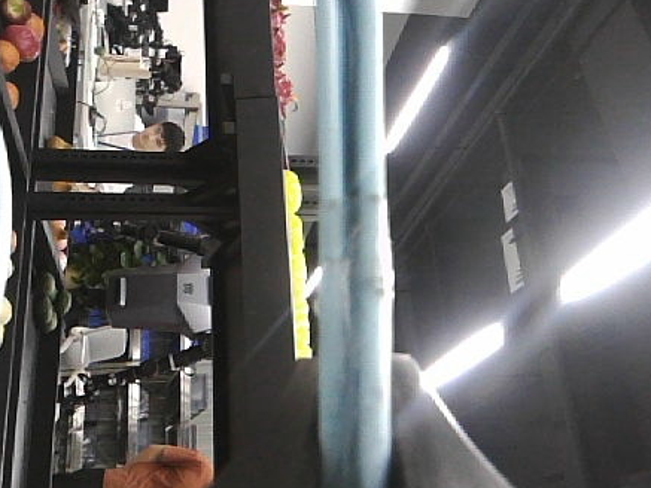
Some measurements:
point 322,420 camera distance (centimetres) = 9.4
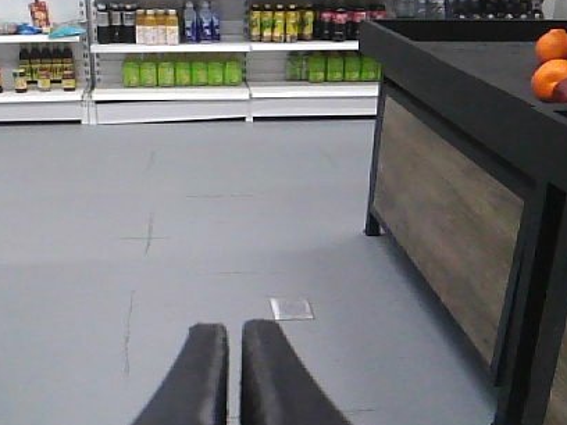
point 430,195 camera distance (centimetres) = 193.1
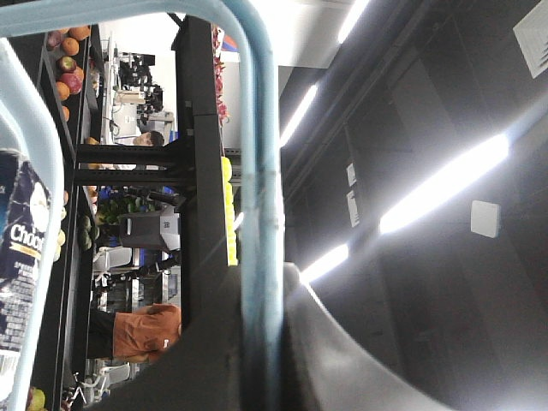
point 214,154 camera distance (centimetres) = 167.2
